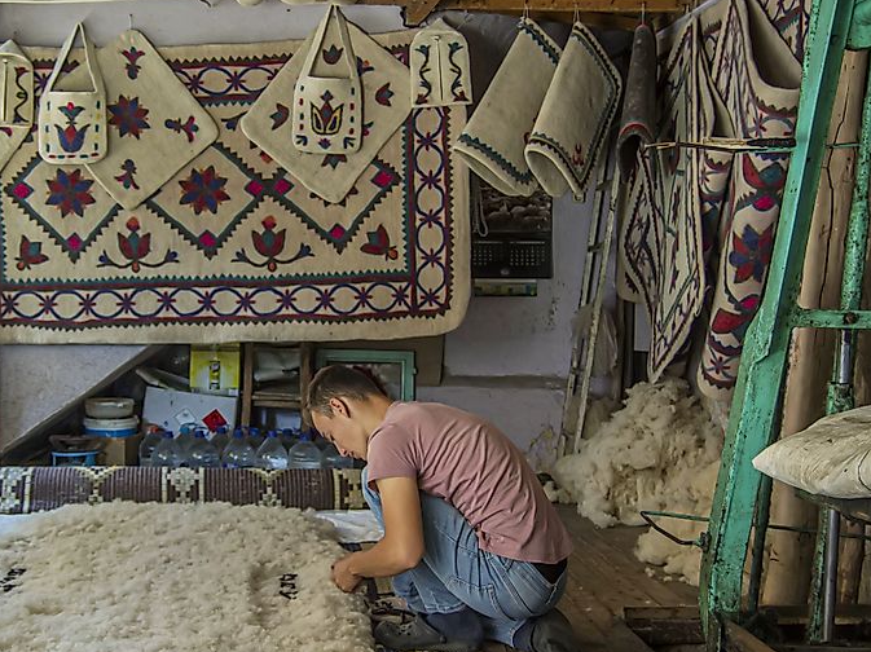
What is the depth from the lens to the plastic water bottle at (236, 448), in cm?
409.4
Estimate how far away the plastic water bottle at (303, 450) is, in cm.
410.5
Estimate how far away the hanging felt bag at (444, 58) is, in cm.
376.0
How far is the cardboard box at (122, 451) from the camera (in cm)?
415.6
